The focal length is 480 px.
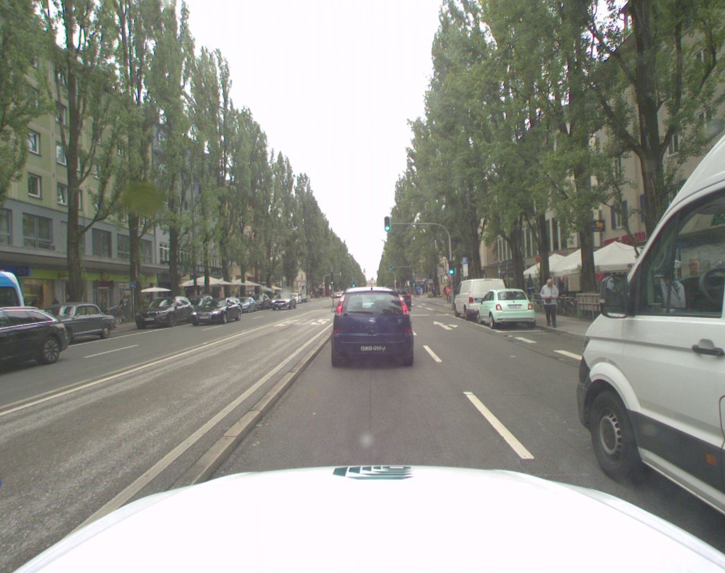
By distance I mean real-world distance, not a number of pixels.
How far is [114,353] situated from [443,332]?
1030 centimetres

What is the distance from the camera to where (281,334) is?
15.7m

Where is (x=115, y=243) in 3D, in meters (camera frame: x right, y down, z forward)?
(-21.06, -3.66, 40.92)

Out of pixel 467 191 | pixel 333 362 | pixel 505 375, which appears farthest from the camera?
pixel 467 191

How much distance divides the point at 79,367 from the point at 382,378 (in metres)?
7.46

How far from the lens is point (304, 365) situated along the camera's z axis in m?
9.38

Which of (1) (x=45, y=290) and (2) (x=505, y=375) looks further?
(1) (x=45, y=290)

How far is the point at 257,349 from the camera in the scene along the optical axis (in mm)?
11865

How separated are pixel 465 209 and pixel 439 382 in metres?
37.2

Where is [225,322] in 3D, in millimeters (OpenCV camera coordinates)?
(-7607, 1995, 26606)

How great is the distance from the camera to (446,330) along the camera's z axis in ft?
56.2

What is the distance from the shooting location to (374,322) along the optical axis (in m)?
9.04

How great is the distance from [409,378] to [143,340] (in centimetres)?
1321

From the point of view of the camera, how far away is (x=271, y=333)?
641 inches

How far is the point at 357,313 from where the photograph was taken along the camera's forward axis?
9.30 metres

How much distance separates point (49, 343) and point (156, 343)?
484 cm

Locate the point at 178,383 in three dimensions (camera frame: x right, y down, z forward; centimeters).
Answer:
(-290, 152, 756)

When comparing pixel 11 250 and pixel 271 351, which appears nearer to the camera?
pixel 271 351

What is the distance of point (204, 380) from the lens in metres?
7.71

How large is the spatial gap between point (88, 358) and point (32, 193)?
85.2ft

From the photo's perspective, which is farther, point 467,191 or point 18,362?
point 467,191

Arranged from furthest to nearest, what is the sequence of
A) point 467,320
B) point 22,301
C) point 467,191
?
point 467,191, point 467,320, point 22,301

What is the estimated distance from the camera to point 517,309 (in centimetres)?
1742
